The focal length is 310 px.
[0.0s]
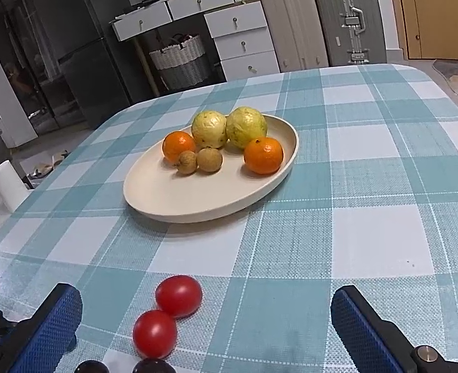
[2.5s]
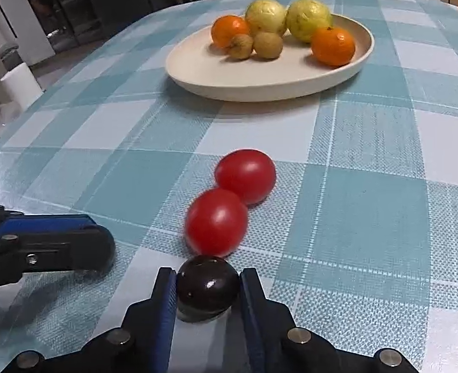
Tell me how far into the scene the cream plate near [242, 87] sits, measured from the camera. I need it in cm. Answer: 19.9 cm.
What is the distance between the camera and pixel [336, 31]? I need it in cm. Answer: 22.4 cm.
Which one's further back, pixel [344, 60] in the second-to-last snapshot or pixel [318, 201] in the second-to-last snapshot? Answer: Pixel [344, 60] in the second-to-last snapshot.
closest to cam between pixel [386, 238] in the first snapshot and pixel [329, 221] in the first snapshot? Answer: Pixel [386, 238] in the first snapshot.
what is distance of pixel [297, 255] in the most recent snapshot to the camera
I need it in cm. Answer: 13.8 cm.
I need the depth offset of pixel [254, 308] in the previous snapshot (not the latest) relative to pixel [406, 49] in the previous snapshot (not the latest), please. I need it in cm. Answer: -156.3 cm.
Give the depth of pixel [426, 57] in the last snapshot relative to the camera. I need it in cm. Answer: 24.3 cm.
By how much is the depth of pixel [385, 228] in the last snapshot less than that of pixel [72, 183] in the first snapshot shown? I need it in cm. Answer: 31.2 cm.
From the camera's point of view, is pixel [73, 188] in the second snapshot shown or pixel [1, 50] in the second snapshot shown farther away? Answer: Pixel [1, 50] in the second snapshot shown.
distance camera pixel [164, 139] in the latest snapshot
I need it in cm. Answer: 22.8 cm.
